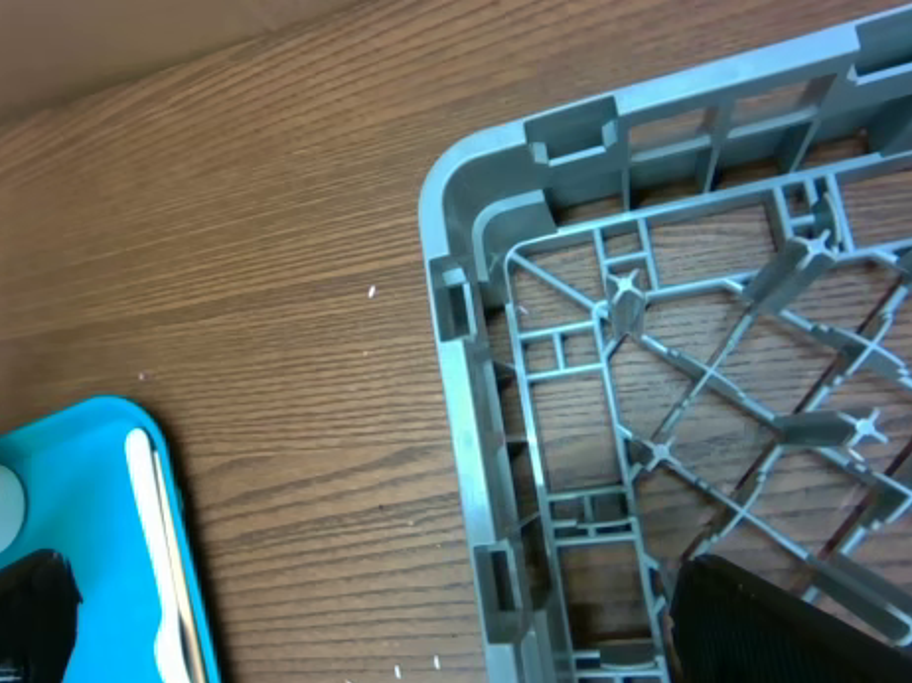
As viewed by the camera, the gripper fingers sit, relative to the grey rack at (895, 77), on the left.
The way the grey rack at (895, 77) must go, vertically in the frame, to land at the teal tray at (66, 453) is down.
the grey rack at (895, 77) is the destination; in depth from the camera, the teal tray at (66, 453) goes closer
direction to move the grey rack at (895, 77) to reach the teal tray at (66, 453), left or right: left
